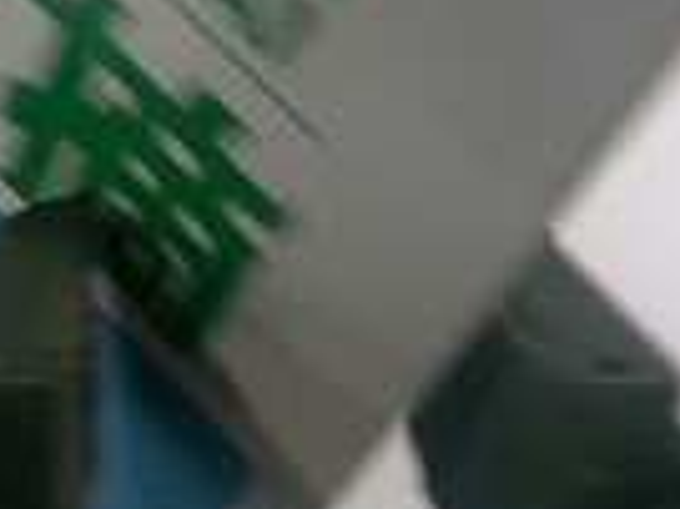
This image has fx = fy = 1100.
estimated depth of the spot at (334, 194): 9.9 centimeters
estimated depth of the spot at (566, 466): 7.4 centimeters
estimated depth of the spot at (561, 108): 8.6 centimeters
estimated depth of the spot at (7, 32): 11.1 centimeters
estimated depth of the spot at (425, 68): 9.0 centimeters
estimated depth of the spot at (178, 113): 10.4 centimeters
